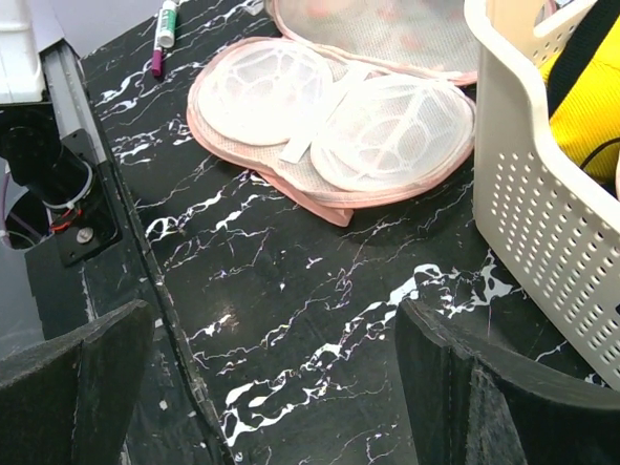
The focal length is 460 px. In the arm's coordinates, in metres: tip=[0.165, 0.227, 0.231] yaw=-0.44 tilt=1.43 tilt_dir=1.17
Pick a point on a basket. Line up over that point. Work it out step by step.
Basket: pixel (588, 222)
Where the gripper would land: (362, 429)
Gap right in the picture: about 0.134 m
Gap up in the picture: about 0.061 m
Picture right, in the arm's axes = (cos(yaw), sin(yaw)) = (cos(-0.44), sin(-0.44)) = (0.905, -0.426)
Picture up, in the arm's axes = (-sin(yaw), cos(yaw)) = (0.426, 0.905)
Move = gap right * picture right + gap up * picture up = 0.134 * (0.905, -0.426) + 0.061 * (0.426, 0.905) = (0.147, -0.002) m
New position = tip + move = (0.165, 0.227) + (0.147, -0.002) = (0.312, 0.225) m
Distance to move = sqrt(0.147^2 + (-0.002)^2) = 0.147 m
Lined up before moving (within 0.02 m)? 0.147 >= 0.02, so no
